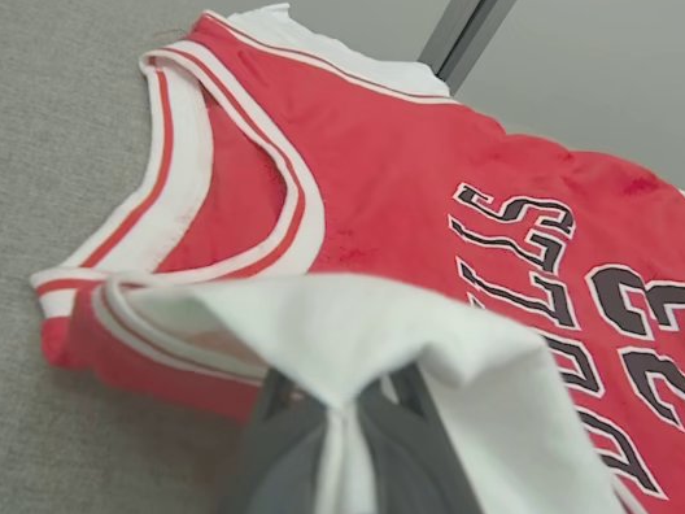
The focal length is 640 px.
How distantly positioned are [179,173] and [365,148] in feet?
0.311

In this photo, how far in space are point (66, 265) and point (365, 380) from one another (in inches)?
5.42

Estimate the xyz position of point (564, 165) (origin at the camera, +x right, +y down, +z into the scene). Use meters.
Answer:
(0.134, -0.055, 0.378)

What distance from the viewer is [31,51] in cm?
26.0

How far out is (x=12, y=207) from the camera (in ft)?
0.651

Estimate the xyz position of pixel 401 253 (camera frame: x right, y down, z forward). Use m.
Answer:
(0.024, -0.001, 0.251)

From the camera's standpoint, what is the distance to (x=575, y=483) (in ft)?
0.396

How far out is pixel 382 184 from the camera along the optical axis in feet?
0.910

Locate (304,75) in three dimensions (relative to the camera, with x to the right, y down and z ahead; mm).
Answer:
(-19, -92, 328)

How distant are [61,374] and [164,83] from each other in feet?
0.491

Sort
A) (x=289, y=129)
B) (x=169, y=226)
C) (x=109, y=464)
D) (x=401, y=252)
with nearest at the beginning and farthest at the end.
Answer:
(x=109, y=464), (x=169, y=226), (x=401, y=252), (x=289, y=129)

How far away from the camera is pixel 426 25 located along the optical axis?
0.696m

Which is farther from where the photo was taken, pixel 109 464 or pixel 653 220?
pixel 653 220

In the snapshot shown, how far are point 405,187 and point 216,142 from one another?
0.275 ft

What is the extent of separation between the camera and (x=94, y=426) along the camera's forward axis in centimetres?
16.1

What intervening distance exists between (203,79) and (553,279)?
0.588 ft

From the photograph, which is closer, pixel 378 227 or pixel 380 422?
pixel 380 422

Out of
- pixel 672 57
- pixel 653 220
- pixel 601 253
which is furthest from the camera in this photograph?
pixel 672 57

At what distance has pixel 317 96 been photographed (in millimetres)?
319

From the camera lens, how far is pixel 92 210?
0.210 metres

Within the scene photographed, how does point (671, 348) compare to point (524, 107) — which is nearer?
point (671, 348)

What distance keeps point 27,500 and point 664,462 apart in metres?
0.214

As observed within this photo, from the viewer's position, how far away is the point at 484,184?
0.330 metres
